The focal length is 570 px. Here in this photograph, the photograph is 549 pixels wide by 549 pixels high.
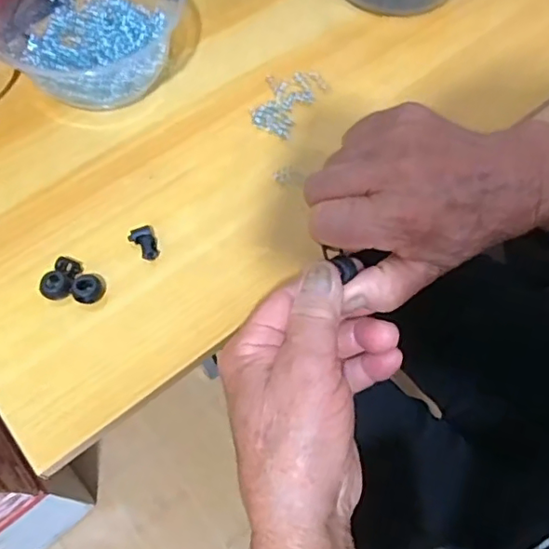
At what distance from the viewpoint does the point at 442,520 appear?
0.34m

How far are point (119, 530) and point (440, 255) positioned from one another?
0.65 meters

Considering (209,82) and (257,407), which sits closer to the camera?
(257,407)

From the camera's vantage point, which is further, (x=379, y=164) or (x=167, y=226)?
(x=167, y=226)

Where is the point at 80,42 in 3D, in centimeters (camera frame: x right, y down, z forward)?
(-14.2, -17.0, 41.5)

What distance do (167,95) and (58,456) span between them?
0.849ft

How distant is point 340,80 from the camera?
0.43m

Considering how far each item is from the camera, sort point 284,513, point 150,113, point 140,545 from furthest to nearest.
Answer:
1. point 140,545
2. point 150,113
3. point 284,513

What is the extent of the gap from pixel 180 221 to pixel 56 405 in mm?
135

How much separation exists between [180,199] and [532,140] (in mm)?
214

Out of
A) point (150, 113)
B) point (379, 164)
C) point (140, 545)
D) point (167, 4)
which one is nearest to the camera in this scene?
point (379, 164)

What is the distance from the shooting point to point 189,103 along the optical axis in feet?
1.36

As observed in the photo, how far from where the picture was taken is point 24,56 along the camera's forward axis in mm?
404

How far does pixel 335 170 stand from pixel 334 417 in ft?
0.38

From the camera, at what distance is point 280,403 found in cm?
23.9

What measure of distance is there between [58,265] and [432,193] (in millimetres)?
224

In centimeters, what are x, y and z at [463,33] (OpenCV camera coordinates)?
(15.0, -19.1, 44.8)

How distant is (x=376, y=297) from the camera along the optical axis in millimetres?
269

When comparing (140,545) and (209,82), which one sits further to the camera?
(140,545)

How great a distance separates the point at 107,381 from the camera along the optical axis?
1.059 ft

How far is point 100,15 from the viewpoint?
42.2cm

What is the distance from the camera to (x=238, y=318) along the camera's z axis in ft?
1.14

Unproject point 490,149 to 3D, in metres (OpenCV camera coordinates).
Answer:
(0.106, -0.062, 0.278)
